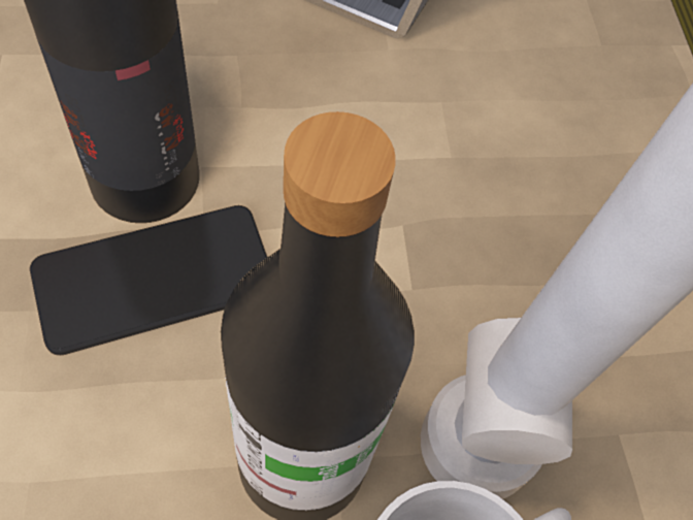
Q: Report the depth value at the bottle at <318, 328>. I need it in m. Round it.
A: Around 0.27 meters
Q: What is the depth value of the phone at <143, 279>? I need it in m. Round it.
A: Around 0.52 meters
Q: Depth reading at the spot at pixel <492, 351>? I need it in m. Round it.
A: Around 0.40 meters
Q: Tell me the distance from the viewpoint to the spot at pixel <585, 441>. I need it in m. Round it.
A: Around 0.50 meters
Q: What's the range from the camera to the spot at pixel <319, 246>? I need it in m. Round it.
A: Around 0.23 meters
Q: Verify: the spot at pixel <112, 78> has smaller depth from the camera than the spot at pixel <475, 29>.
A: Yes
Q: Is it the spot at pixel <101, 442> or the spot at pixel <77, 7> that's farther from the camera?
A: The spot at pixel <101, 442>
